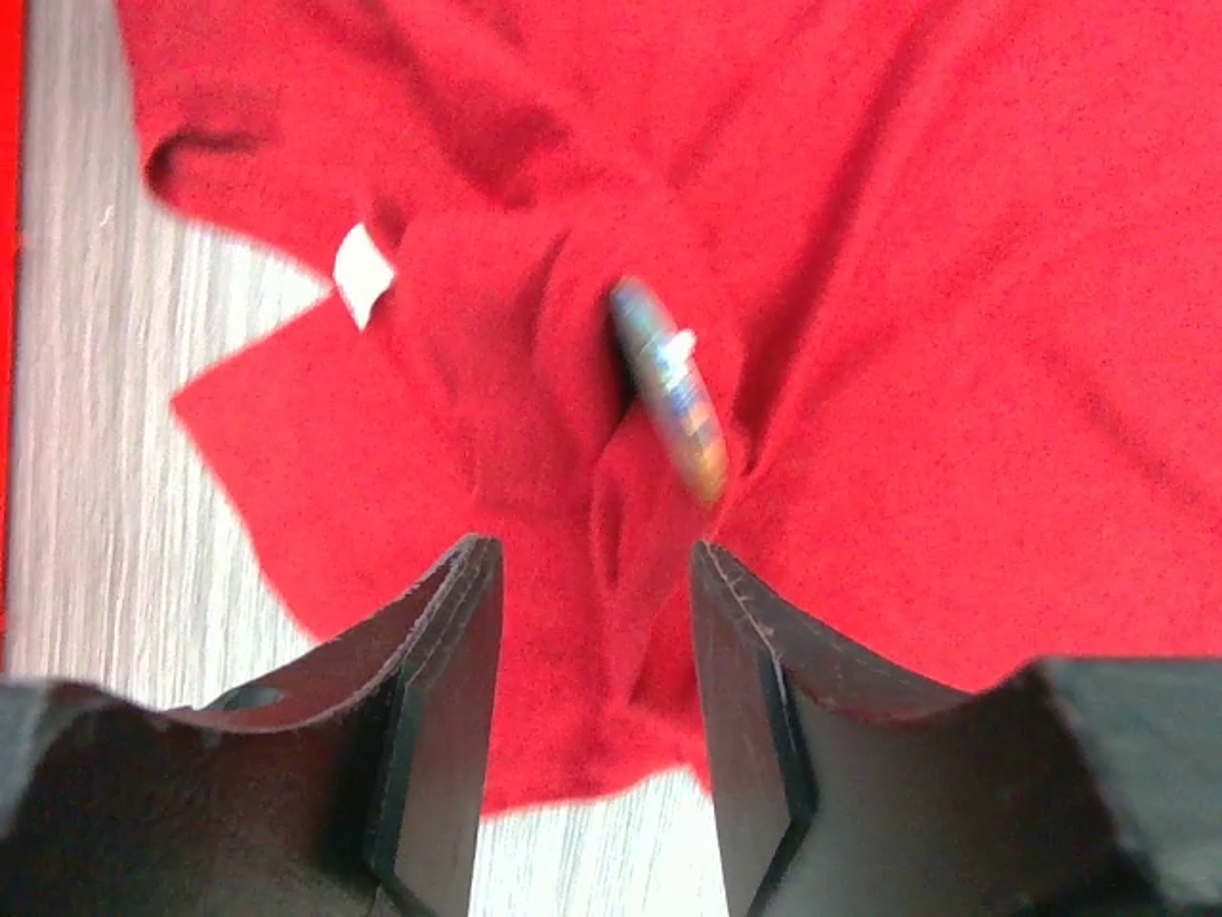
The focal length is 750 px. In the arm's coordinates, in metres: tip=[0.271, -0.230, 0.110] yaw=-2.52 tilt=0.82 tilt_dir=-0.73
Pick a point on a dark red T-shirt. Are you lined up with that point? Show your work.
Dark red T-shirt: at (927, 224)
Going straight down, the gripper lands at: (658, 501)
Offset right in the picture ≈ 0.076 m
Offset up in the picture ≈ 0.081 m
Picture right, in the arm's axes = (cos(yaw), sin(yaw)) = (cos(-2.52), sin(-2.52)) = (-0.813, -0.582)
Picture up, in the arm's axes = (-sin(yaw), cos(yaw)) = (0.582, -0.813)
Move = offset right · picture right + offset up · picture up = 0.076 · (-0.813, -0.582) + 0.081 · (0.582, -0.813) = (-0.015, -0.110) m
Goal = tip + move = (0.271, -0.230) + (-0.015, -0.110) = (0.256, -0.340) m
Distance to move = √((-0.015)² + (-0.110)²) = 0.111 m
Lined up (within 0.02 m)? 0.111 ≥ 0.02, so no
